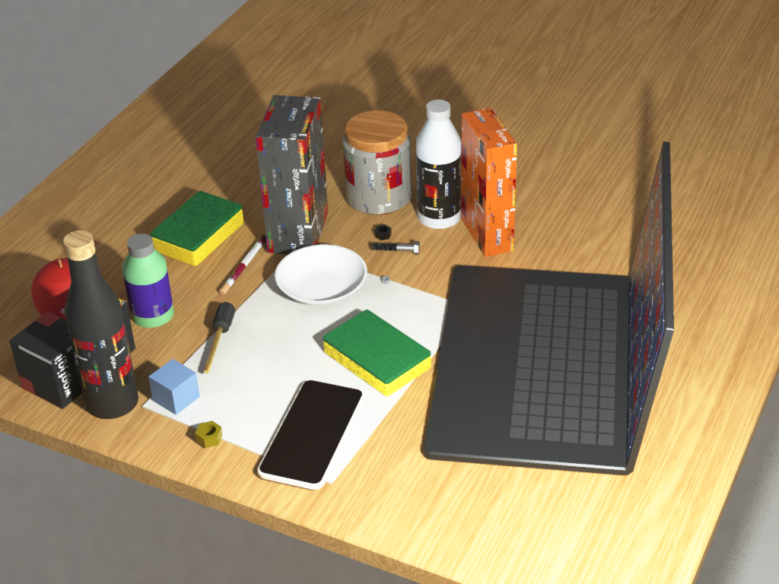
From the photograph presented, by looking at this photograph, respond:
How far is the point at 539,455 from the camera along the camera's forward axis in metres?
1.514

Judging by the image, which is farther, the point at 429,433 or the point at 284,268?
the point at 284,268

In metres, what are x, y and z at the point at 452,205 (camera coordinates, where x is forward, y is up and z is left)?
(1.831, 0.111, -0.081)

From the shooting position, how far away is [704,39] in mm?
2204

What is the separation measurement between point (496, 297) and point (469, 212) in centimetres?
15.0

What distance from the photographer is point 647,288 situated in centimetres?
154.5

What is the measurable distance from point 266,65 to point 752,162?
2.446ft

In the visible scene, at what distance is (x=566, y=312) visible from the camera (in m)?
1.692

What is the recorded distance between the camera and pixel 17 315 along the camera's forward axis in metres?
1.735

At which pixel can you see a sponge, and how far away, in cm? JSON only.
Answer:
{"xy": [197, 227], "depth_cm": 181.4}

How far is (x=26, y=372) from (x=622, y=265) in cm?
73.4

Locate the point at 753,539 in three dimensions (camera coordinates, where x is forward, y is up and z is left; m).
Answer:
(2.536, -0.442, -0.650)

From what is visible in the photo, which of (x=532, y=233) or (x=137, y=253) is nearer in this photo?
(x=137, y=253)

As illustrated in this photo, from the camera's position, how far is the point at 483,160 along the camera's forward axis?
5.631ft

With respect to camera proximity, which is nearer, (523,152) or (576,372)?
(576,372)

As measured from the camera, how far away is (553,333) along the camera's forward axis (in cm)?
166.3

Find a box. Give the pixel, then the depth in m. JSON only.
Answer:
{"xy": [488, 181], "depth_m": 1.725}

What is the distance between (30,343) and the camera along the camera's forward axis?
158.2 cm

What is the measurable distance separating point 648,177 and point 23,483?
1.395 m
